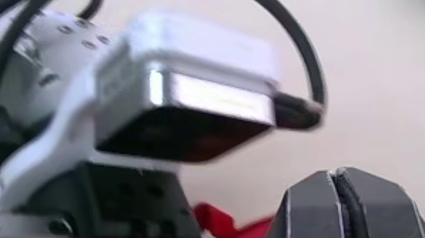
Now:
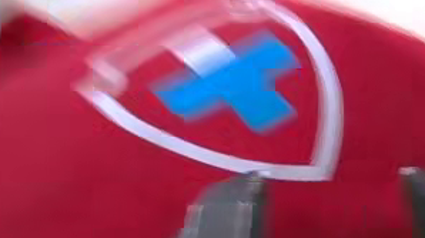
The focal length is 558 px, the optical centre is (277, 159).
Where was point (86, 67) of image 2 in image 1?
out of view
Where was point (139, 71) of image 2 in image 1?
out of view
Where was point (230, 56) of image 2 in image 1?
out of view
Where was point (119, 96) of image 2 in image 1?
out of view
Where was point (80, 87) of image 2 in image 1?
out of view
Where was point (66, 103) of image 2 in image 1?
out of view
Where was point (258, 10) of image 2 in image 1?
out of view
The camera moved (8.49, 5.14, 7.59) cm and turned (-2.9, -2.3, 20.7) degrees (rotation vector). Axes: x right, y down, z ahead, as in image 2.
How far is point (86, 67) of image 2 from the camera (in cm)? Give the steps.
In image 1: out of view, so can't triangulate
Estimated depth ≈ 14.8 cm
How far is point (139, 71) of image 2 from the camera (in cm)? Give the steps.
In image 1: out of view, so can't triangulate
Estimated depth ≈ 14.3 cm
